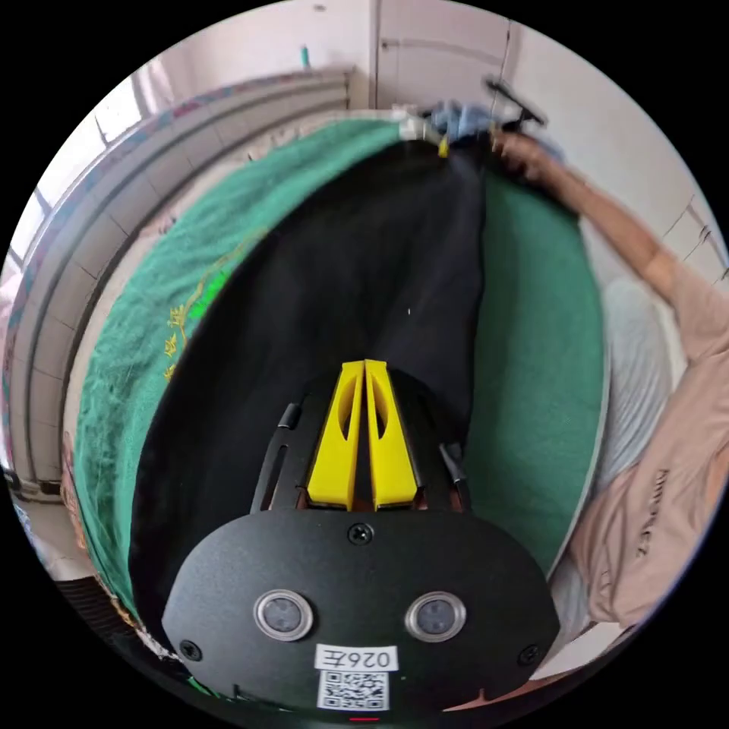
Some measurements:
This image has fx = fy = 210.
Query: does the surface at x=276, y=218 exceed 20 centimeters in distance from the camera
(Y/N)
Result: Y.
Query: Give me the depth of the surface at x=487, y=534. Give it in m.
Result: 0.044 meters.
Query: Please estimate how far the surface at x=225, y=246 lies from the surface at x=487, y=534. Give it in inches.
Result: 17.9 inches.
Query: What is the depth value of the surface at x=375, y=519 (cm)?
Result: 5.0 centimeters.
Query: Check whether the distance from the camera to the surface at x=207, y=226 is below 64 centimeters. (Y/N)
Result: Y.
